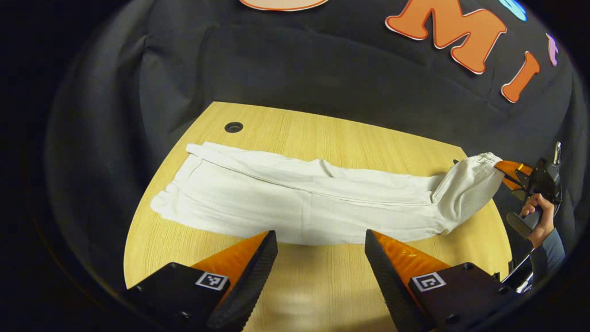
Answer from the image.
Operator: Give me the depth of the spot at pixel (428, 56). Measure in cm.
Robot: Measured from the camera, the spot at pixel (428, 56) is 31.6 centimeters away.
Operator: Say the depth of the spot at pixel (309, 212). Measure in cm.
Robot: Seen from the camera, the spot at pixel (309, 212) lies at a depth of 36.1 centimeters.
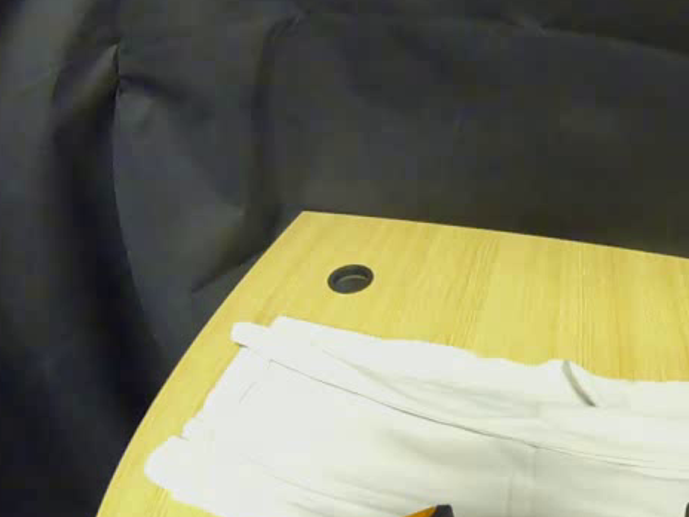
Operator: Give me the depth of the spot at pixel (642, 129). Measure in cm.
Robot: Measured from the camera, the spot at pixel (642, 129) is 41.6 centimeters away.
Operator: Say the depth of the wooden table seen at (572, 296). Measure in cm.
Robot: Seen from the camera, the wooden table seen at (572, 296) lies at a depth of 49.3 centimeters.
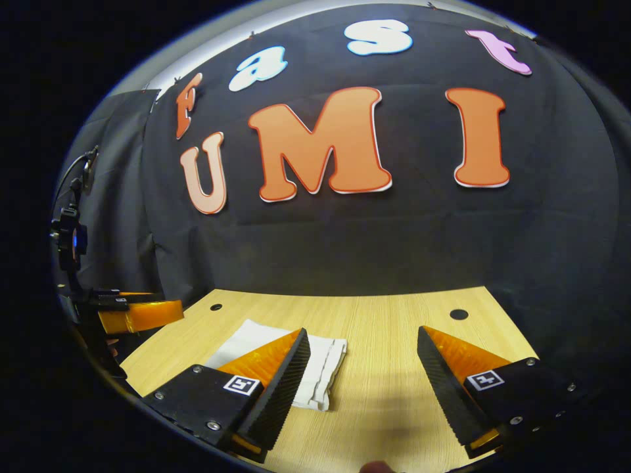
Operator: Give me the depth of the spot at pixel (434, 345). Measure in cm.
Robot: Measured from the camera, the spot at pixel (434, 345) is 9.8 centimeters away.
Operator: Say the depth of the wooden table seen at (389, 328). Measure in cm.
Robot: Seen from the camera, the wooden table seen at (389, 328) lies at a depth of 46.7 centimeters.
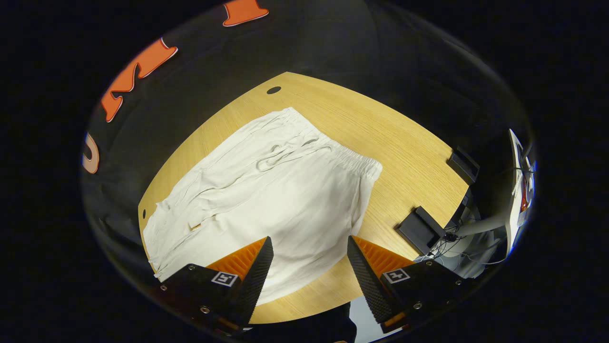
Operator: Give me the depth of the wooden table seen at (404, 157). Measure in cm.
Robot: Measured from the camera, the wooden table seen at (404, 157) is 23.5 centimeters away.
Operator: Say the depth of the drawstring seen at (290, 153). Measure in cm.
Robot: Seen from the camera, the drawstring seen at (290, 153) lies at a depth of 27.9 centimeters.
